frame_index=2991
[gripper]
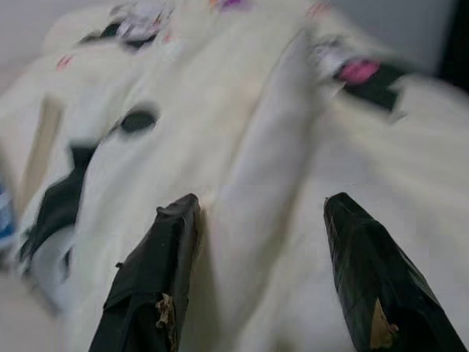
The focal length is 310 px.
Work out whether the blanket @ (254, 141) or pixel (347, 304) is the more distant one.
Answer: The blanket @ (254, 141).
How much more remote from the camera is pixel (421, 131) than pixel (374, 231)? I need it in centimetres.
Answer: Approx. 20.3 cm.
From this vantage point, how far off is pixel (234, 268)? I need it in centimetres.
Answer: Approx. 10.1 cm.
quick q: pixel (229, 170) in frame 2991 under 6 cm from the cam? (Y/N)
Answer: N.
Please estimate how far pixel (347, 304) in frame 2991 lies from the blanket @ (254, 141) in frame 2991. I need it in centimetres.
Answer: Approx. 6.7 cm.
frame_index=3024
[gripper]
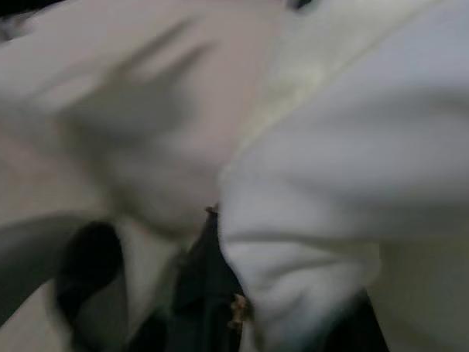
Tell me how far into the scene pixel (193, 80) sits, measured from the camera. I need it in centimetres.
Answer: Approx. 22.9 cm.
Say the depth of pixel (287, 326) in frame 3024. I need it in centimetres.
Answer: Approx. 6.3 cm.
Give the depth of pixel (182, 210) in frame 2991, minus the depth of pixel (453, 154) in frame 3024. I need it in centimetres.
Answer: 3.5 cm.
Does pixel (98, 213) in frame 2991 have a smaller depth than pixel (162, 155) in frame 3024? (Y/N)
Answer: Y.
